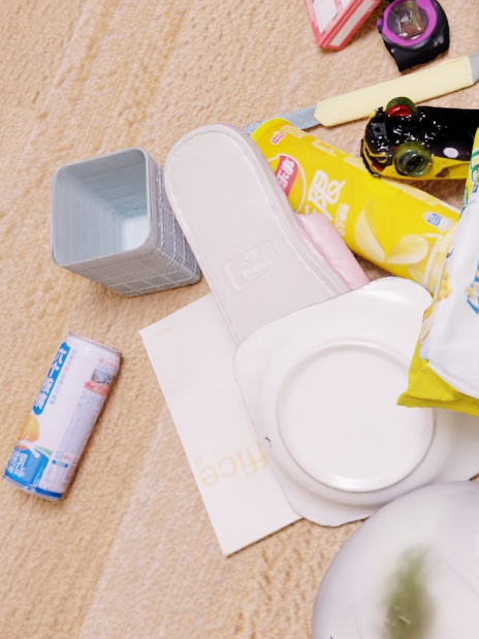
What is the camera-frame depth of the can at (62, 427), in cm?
79.9
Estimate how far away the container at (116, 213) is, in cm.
79.4
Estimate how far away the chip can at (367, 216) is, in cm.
74.7
